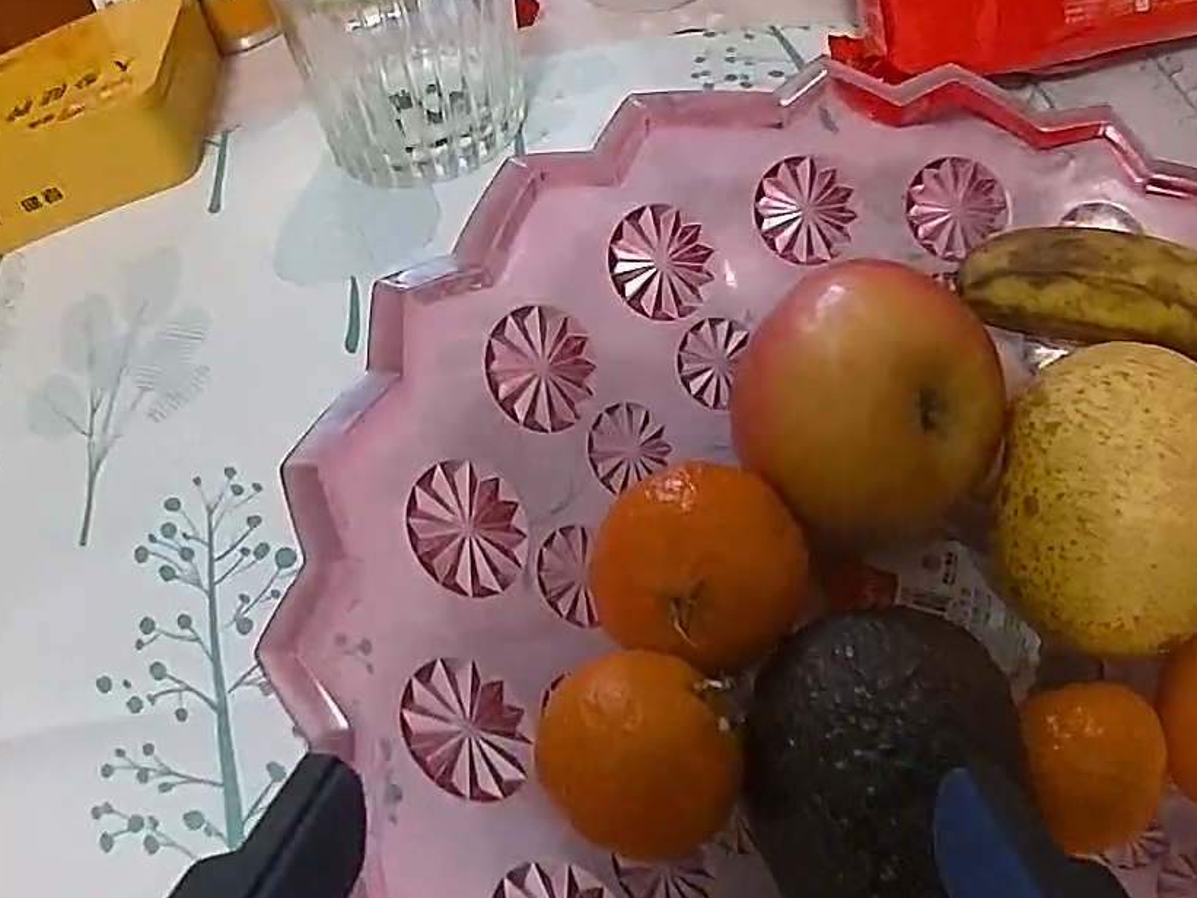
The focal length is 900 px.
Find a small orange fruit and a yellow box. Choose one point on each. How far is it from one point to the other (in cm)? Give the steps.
Small orange fruit: at (640, 748), depth ~ 15.0 cm
Yellow box: at (80, 123), depth ~ 26.8 cm
Difference across the image ~ 28.9 cm
Depth difference = 26.8 - 15.0 = 11.8 cm
Total distance = sqrt(difference across the image**2 + depth difference**2) = sqrt(28.9**2 + 11.8**2) = 31.2 cm
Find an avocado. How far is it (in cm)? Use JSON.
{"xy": [866, 703], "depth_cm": 15.1}
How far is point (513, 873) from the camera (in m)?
0.15
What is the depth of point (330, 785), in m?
0.10
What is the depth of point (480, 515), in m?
0.19
